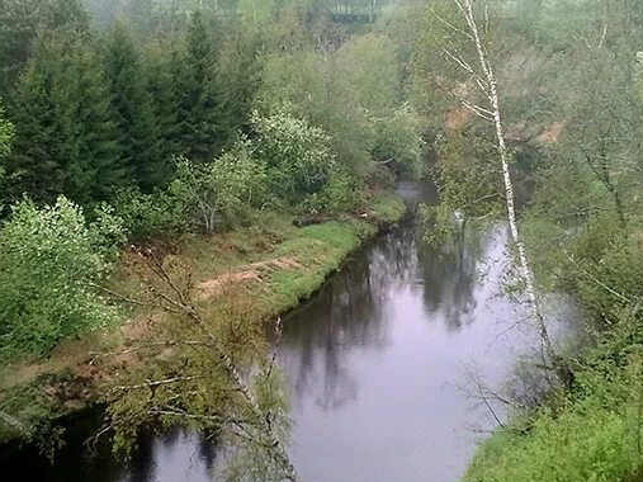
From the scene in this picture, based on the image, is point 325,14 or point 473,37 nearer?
point 473,37

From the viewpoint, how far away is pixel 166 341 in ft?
48.2

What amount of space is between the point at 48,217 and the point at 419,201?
3051cm

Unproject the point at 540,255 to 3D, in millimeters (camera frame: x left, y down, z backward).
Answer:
(-6254, 420, -22528)

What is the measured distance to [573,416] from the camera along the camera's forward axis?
1201cm

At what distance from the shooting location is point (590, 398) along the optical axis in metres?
12.9

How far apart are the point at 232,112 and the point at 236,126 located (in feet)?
2.65

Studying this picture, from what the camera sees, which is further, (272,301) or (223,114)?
(223,114)

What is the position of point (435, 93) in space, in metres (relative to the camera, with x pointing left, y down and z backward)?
(-3.05, -3.94, -21.24)

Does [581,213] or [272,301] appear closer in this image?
[581,213]

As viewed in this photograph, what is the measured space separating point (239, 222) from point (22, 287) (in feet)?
56.8

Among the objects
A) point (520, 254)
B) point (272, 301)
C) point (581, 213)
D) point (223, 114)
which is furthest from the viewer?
point (223, 114)

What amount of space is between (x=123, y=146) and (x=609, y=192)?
835 inches

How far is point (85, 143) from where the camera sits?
33.7 meters

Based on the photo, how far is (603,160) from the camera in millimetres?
24953

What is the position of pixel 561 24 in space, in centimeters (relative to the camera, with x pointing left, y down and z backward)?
(-1460, -1316, -4861)

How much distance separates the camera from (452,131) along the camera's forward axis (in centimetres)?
2121

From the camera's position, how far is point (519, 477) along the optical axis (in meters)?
11.7

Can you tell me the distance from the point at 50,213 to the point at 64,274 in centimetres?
305

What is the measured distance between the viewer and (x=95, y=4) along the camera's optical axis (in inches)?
2701

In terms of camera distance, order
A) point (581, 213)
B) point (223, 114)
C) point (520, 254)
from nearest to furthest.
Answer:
point (520, 254) < point (581, 213) < point (223, 114)

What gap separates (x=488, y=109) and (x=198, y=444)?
503 inches

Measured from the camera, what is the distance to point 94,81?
112 feet
